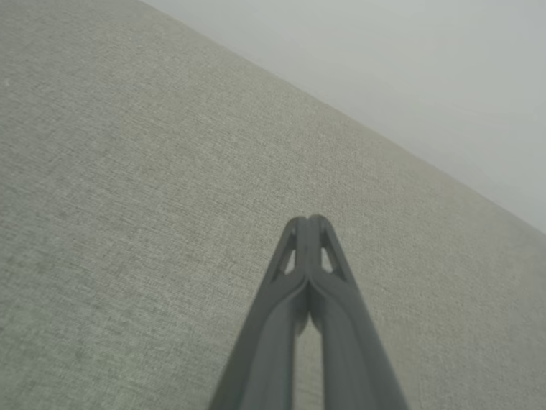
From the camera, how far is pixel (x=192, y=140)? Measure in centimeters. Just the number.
27.2
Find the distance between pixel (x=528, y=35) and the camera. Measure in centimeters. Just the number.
50.3
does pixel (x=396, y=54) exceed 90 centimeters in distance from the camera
no
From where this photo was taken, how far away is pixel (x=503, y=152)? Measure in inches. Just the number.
24.7
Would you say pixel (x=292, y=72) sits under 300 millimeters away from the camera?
no
